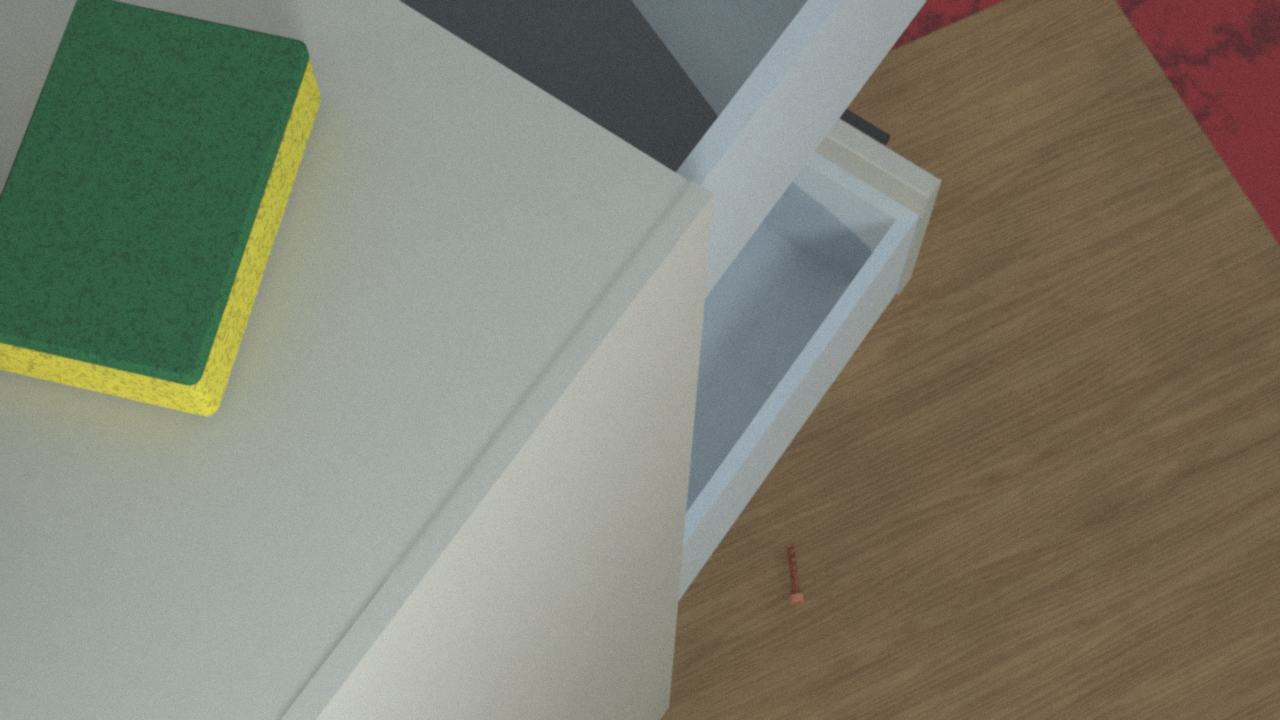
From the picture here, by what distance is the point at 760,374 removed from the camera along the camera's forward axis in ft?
3.543

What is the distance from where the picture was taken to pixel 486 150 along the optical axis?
552 mm

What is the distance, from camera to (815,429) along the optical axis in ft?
3.991

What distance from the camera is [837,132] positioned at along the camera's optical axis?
1000mm

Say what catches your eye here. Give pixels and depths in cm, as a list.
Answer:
- bolt (794, 578): 117.7 cm

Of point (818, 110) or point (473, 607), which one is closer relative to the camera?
point (473, 607)

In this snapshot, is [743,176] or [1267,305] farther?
[1267,305]

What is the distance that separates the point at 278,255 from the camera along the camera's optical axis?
54.0 cm

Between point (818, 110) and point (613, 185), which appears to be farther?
point (818, 110)

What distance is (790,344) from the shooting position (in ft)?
3.563

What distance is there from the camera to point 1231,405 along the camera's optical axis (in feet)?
4.014

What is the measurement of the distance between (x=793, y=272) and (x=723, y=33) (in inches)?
15.76

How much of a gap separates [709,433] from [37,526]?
0.585m

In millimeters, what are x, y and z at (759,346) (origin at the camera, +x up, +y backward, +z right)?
(7, -1086, 63)

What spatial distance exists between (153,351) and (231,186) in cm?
4.7

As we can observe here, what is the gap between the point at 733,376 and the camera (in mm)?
1079

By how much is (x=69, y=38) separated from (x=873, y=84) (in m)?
0.830

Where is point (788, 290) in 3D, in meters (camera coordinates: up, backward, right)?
(0.037, -1.097, 0.079)
